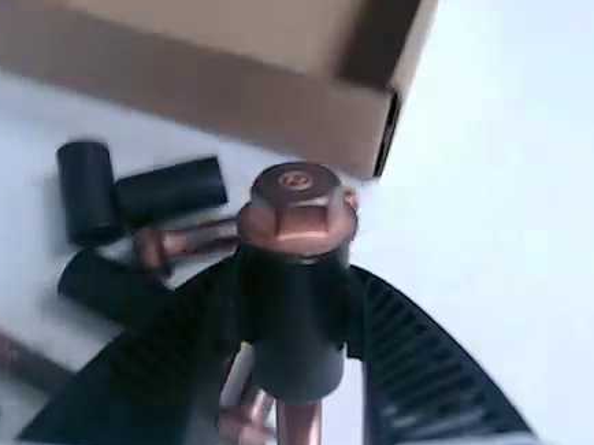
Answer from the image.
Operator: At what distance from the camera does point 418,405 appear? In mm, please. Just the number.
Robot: 90
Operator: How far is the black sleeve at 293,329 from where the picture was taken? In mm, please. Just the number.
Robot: 124
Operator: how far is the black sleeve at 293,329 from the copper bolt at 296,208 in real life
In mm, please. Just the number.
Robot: 26
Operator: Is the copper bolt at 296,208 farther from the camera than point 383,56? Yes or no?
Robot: No
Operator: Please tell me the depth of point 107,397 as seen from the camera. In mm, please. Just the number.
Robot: 92
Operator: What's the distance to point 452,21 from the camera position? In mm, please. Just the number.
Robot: 268
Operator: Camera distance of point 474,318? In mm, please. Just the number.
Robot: 202
